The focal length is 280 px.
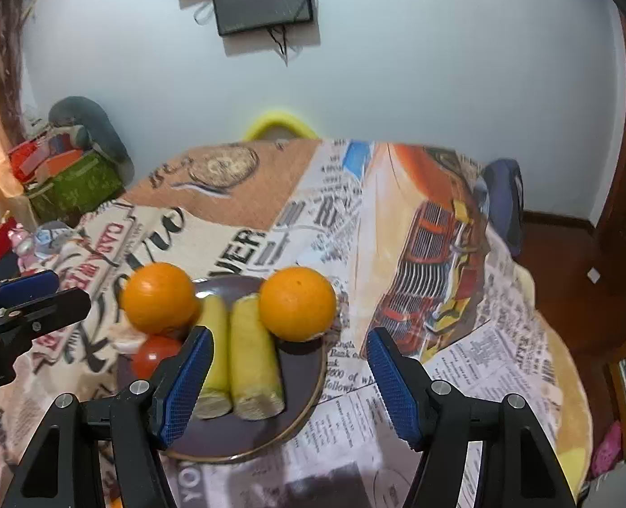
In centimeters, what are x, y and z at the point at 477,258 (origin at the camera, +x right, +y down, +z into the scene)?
(20.4, 0.4, 30.1)

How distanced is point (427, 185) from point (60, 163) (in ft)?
5.04

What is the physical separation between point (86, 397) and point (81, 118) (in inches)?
58.78

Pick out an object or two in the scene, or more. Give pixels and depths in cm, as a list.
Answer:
- printed cloth (453, 362): 20.5 cm
- dark round plate (296, 397): 18.8 cm

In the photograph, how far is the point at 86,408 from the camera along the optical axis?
5.4 cm

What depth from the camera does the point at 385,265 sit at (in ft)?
0.98

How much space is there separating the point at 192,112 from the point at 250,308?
4.118 ft

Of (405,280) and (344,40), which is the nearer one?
(405,280)

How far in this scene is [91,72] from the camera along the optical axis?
2.955ft

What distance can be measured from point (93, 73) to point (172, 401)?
175.4 cm

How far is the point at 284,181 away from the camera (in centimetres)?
45.2

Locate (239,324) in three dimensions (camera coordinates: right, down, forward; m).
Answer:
(-0.061, 0.058, 0.221)

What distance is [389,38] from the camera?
0.85 metres

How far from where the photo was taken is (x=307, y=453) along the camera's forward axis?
0.17 m

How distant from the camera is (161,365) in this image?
8.0 centimetres

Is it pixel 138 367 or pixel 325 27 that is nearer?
pixel 138 367

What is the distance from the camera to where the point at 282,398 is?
6.92 inches
